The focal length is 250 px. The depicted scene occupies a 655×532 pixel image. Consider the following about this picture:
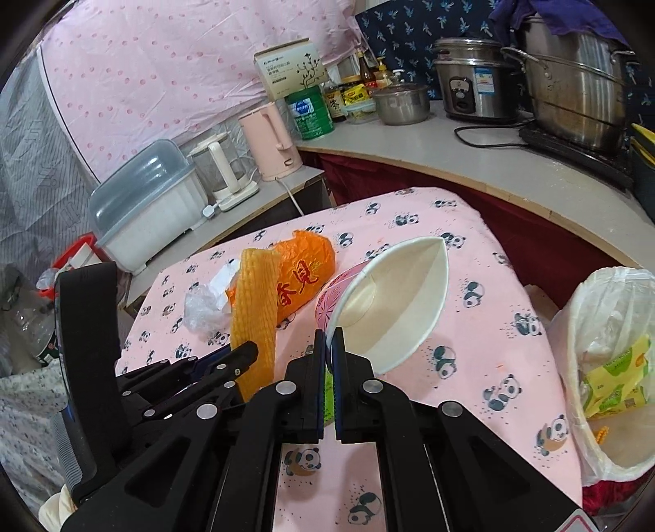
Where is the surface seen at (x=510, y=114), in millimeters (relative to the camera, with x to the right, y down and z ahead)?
(503, -447, 461)

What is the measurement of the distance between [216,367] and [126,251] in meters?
0.704

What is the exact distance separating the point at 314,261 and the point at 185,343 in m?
0.240

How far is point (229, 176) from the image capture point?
2.181ft

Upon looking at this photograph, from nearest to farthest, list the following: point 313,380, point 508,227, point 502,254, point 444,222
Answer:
1. point 313,380
2. point 502,254
3. point 444,222
4. point 508,227

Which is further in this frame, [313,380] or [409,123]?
[409,123]

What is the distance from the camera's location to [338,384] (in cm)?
8.5

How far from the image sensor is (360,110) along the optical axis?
72.2cm

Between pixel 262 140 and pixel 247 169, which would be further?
pixel 247 169

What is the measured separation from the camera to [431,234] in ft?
1.056

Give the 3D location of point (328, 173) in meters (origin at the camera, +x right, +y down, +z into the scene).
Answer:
(-0.003, -0.363, 0.859)

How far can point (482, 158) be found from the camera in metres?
0.380

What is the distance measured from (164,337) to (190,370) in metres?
0.280

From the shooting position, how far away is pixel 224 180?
68.2 cm

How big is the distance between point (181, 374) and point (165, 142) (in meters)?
0.768

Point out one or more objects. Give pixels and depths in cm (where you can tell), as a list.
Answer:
- bin [614, 368]
- paper cup [393, 303]: 16.2 cm

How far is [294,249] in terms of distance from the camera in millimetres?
289

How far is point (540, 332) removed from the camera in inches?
7.07
